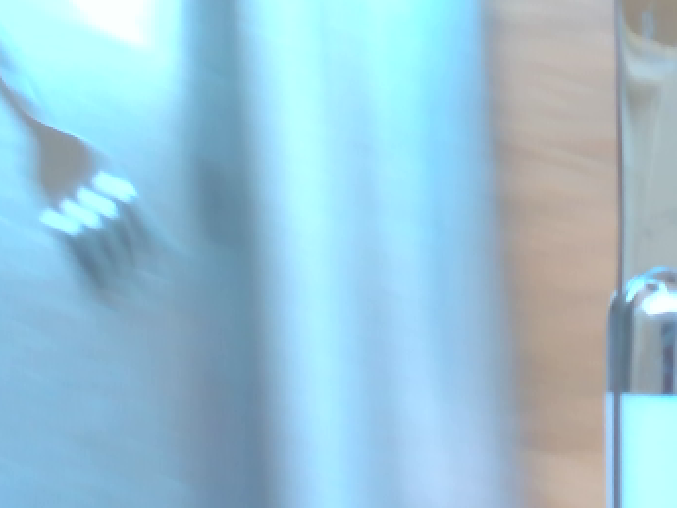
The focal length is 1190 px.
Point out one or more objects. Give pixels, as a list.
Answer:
- fork [75,193]

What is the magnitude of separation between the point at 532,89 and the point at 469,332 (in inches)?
1.86

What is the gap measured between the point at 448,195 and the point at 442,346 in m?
0.028

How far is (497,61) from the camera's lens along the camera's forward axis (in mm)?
222

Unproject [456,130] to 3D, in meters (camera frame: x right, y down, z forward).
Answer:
(0.022, -0.023, 0.222)

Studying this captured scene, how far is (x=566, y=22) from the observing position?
0.724ft

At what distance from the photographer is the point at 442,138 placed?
8.74 inches

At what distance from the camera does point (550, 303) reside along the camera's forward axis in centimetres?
22.2

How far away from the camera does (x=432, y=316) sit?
8.72 inches

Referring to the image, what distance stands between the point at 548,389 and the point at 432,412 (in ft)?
0.072

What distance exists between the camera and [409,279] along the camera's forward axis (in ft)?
0.726

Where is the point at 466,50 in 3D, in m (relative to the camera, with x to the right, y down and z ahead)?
(0.024, -0.039, 0.222)

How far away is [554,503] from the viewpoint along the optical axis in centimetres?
22.0

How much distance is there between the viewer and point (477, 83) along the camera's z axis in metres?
0.222
